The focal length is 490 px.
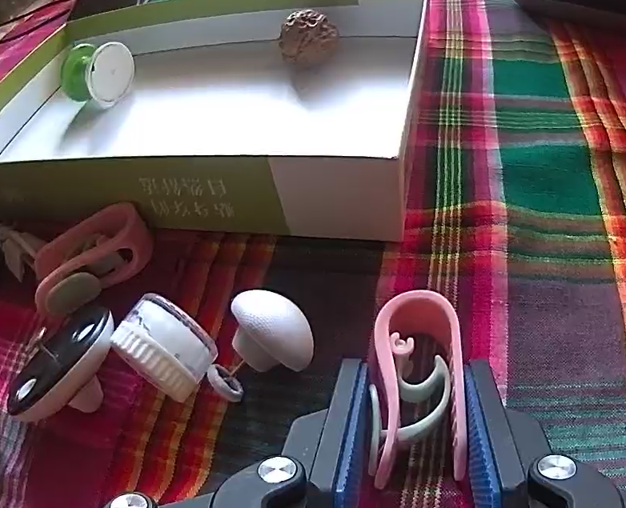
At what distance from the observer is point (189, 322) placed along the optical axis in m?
0.127

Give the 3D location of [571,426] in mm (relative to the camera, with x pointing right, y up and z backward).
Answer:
(65, -46, -109)

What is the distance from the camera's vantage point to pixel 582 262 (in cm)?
14.0

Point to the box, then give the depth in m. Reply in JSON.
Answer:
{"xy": [335, 204], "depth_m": 0.150}

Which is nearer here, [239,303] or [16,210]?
[239,303]

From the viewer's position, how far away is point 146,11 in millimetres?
265

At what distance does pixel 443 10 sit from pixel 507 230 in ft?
0.608

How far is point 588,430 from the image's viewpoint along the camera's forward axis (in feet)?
0.352

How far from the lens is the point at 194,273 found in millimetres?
166

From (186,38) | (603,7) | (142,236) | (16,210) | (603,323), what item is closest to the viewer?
(603,323)

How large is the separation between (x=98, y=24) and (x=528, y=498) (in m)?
0.335

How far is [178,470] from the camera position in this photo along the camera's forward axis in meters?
0.123

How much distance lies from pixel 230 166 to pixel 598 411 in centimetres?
12.6

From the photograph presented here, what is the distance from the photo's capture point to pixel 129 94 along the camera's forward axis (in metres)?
0.257

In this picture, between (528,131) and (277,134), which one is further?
(277,134)

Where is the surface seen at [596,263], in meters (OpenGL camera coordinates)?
(0.090, -0.003, -0.138)

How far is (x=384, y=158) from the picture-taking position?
5.19 inches

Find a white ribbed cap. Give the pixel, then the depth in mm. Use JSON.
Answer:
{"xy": [163, 348], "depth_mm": 122}

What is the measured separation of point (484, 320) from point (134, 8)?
0.270m

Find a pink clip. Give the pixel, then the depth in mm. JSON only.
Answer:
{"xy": [416, 379], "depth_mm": 121}

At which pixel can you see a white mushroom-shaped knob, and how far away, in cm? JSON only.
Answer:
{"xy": [272, 332], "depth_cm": 12.1}
